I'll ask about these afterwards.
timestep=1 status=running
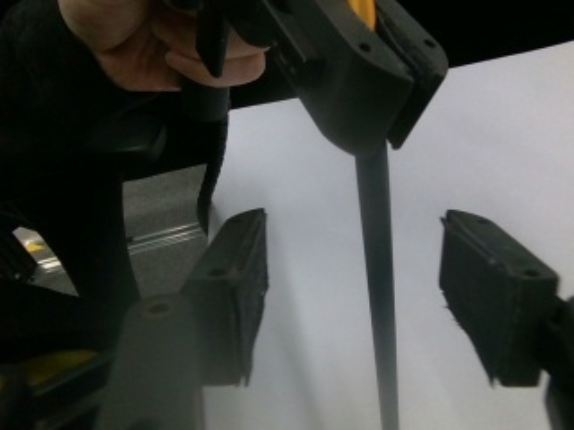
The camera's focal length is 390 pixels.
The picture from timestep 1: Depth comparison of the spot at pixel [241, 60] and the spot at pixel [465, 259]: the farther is the spot at pixel [241, 60].
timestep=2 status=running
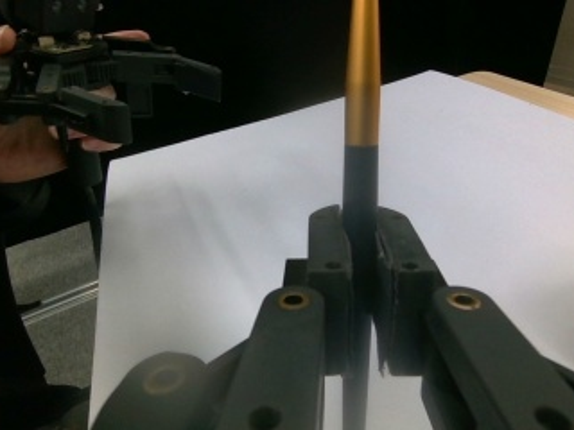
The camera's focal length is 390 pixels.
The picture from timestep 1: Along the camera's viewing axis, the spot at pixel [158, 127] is 15.0 inches out.
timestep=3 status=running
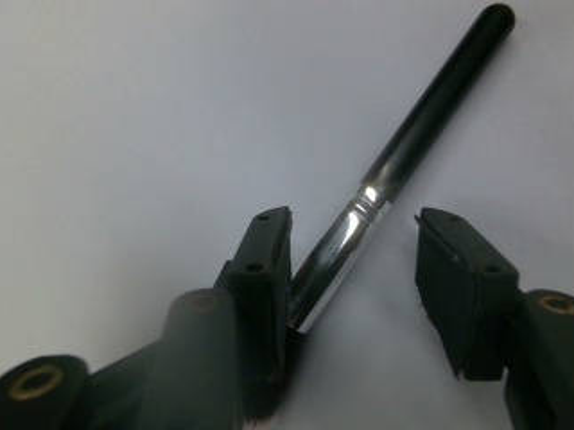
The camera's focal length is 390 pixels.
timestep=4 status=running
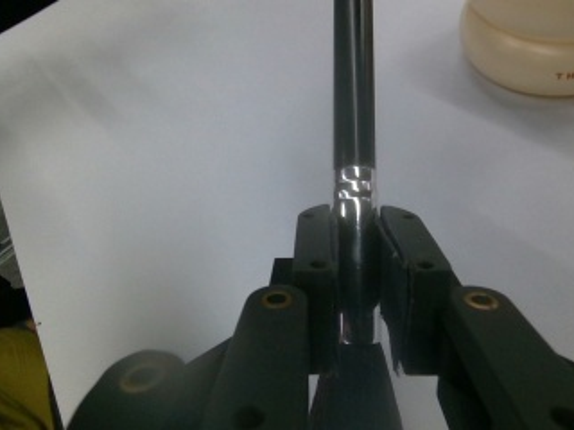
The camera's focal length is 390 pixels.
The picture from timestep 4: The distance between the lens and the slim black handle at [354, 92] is 3.6 inches.
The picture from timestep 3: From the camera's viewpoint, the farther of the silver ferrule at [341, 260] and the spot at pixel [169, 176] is the spot at pixel [169, 176].
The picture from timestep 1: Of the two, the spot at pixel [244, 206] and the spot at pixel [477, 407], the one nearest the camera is the spot at pixel [477, 407].
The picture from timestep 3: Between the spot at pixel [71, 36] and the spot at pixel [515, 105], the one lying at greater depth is the spot at pixel [71, 36].
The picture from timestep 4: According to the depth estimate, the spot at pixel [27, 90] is 14.7 inches from the camera.
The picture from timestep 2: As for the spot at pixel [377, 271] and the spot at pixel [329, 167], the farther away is the spot at pixel [329, 167].
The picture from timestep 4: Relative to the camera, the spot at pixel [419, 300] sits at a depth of 2.7 inches.
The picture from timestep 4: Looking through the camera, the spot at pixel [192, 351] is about 7.3 inches away.
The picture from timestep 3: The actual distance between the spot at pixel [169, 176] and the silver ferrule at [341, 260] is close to 2.9 inches.
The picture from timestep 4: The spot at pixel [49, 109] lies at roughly 13.5 inches from the camera.
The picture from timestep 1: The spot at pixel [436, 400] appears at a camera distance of 7.2 inches.
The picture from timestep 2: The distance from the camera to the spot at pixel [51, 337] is 49.6 inches.
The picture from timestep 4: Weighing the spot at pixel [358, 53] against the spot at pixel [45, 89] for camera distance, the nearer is the spot at pixel [358, 53].
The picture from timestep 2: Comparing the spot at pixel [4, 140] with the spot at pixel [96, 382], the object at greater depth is the spot at pixel [4, 140].
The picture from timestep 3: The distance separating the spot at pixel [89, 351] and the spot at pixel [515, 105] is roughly 6.5 inches.
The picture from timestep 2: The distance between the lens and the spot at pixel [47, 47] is 10.4 inches.
